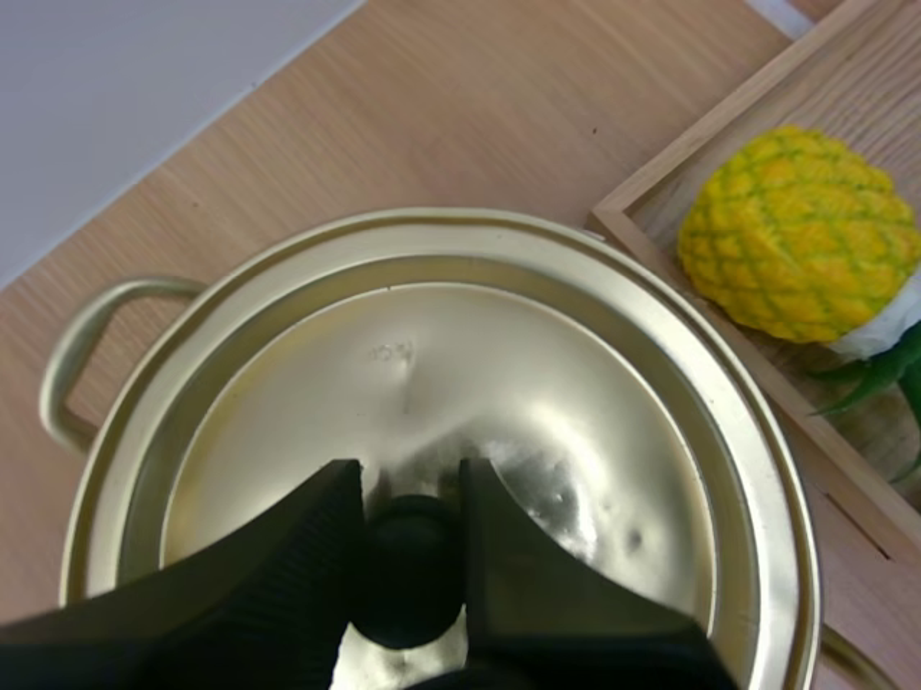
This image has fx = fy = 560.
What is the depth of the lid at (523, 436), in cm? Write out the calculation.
Physical size ≈ 16.3 cm
Edges: (125, 386), (793, 471)
Apparent size = √((793 - 125)² + (471 - 386)²) = 673 px
Distance = focal length × physical size / apparent size = 560 × 16.3 / 673 = 13.6 cm
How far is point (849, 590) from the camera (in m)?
0.193
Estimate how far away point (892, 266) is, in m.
0.152
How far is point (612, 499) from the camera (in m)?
0.134
